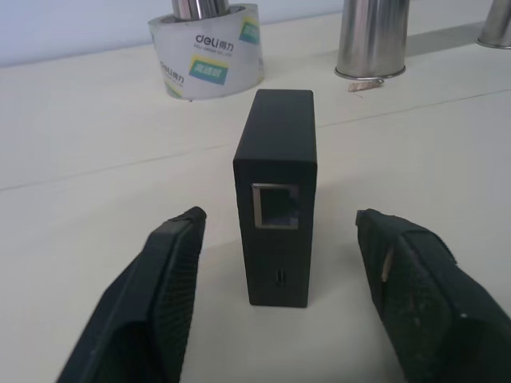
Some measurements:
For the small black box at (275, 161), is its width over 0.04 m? Nope.
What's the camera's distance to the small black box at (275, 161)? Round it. Approx. 8 cm.
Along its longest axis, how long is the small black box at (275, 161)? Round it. Approx. 8 cm.
